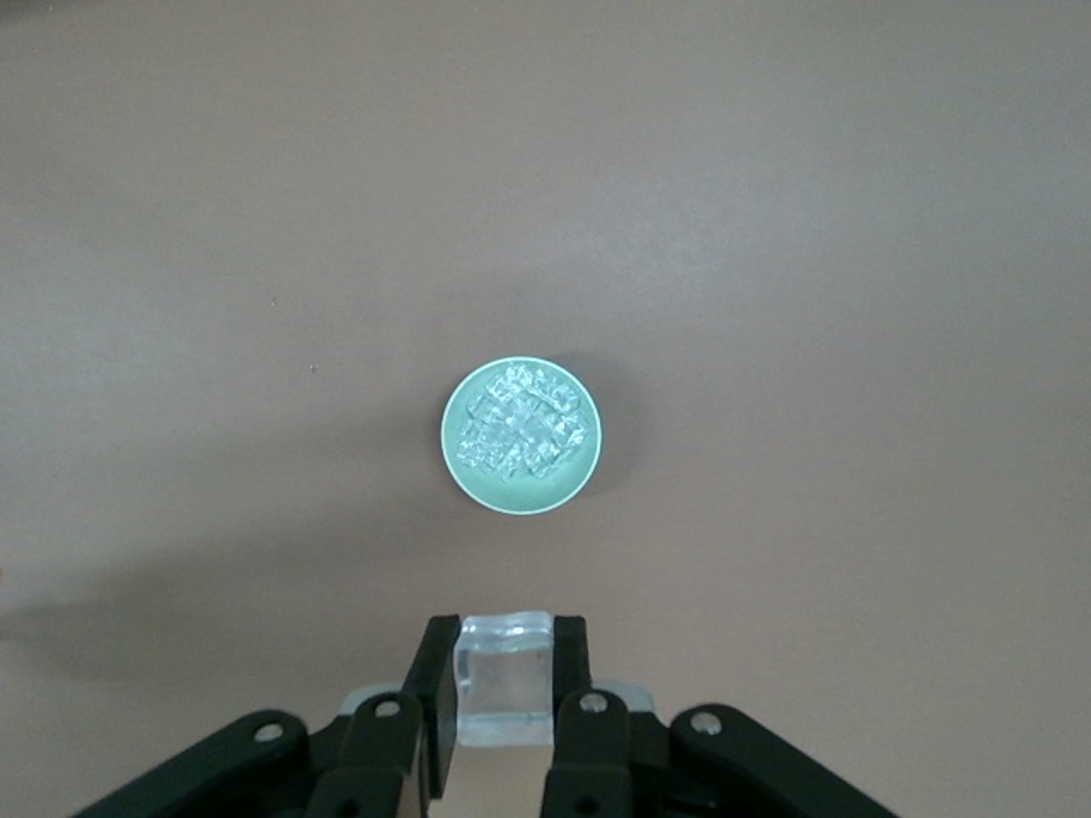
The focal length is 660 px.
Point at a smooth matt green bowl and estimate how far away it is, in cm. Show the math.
Pixel: (464, 469)
Edges: (442, 435), (602, 435)
Span in pixels = 602 − 442 = 160 px
True span ≈ 13.5 cm
Distance = focal length × true span ÷ span in pixels = 660 × 13.5 ÷ 160 = 55.7 cm
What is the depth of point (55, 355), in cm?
60.5
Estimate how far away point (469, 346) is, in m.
0.596
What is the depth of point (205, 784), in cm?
9.6
